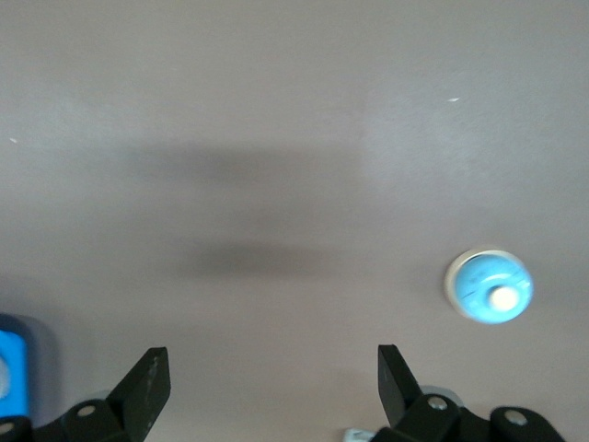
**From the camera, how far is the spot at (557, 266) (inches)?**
12.2 in

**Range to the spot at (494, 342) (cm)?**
32.8 cm

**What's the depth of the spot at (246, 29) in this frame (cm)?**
30.2 cm

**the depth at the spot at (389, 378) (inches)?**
5.0 in

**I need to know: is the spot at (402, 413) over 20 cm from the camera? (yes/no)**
no

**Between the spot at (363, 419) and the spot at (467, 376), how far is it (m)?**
0.110 m

